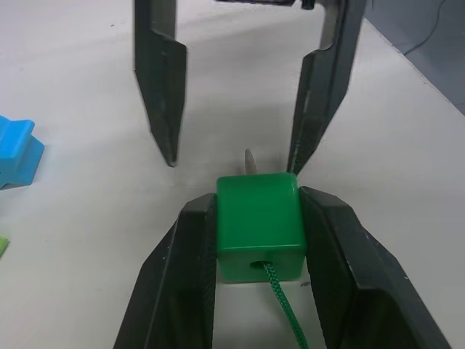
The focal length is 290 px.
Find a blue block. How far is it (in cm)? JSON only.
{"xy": [22, 150], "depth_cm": 14.4}
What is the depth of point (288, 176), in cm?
9.6
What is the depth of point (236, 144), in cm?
14.7
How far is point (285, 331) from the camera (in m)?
0.093
